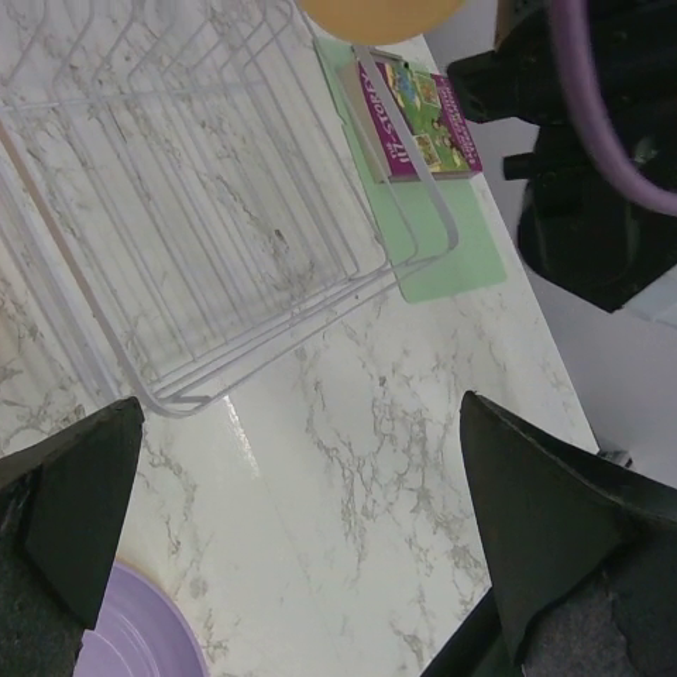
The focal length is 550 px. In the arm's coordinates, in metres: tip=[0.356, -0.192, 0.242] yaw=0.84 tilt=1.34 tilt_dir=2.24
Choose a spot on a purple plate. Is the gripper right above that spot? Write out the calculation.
Purple plate: at (141, 638)
Where the gripper would land: (68, 498)
Error right in the picture ≈ 0.050 m
Error up in the picture ≈ -0.076 m
Picture right, in the arm's axes = (cos(yaw), sin(yaw)) = (cos(0.84), sin(0.84)) = (0.667, 0.745)
Picture up, in the arm's axes = (-sin(yaw), cos(yaw)) = (-0.745, 0.667)
Move = error right × picture right + error up × picture up = 0.050 × (0.667, 0.745) + (-0.076) × (-0.745, 0.667) = (0.090, -0.013) m
Goal = tip + move = (0.356, -0.192) + (0.090, -0.013) = (0.446, -0.205) m
Length of the move = √(0.090² + (-0.013)²) = 0.091 m
Lined up (within 0.02 m)? 0.091 ≥ 0.02, so no
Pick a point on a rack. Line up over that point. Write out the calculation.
Rack: at (150, 147)
Where the gripper would land: (68, 498)
Error right in the picture ≈ 0.014 m
Error up in the picture ≈ 0.263 m
Picture right, in the arm's axes = (cos(yaw), sin(yaw)) = (cos(0.84), sin(0.84)) = (0.667, 0.745)
Picture up, in the arm's axes = (-sin(yaw), cos(yaw)) = (-0.745, 0.667)
Move = error right × picture right + error up × picture up = 0.014 × (0.667, 0.745) + 0.263 × (-0.745, 0.667) = (-0.187, 0.186) m
Goal = tip + move = (0.356, -0.192) + (-0.187, 0.186) = (0.169, -0.006) m
Length of the move = √((-0.187)² + 0.186²) = 0.264 m
Already lined up (within 0.02 m)? 0.264 ≥ 0.02, so no
